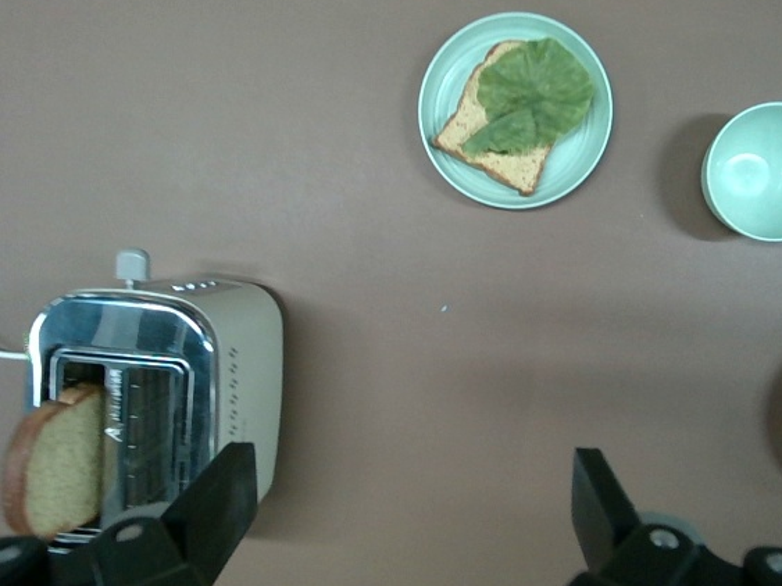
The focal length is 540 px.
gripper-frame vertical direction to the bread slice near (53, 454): Down.
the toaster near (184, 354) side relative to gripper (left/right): Left.
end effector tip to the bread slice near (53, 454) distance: 365 millimetres.
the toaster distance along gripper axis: 246 millimetres.
